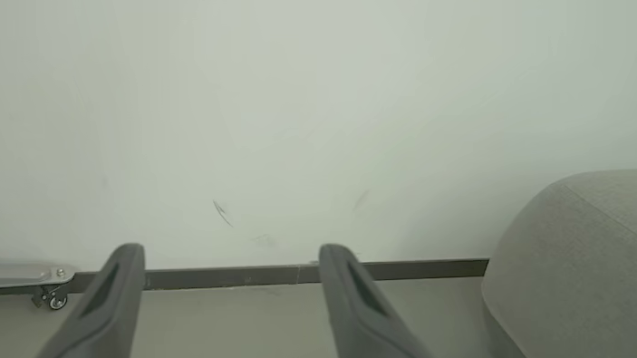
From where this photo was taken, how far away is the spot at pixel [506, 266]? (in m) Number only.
0.740
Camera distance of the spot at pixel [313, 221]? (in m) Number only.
0.887
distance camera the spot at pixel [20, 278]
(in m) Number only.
0.723
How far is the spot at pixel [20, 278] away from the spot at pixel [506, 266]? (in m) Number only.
0.827
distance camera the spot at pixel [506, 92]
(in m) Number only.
0.852
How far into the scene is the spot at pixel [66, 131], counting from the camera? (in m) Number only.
0.687
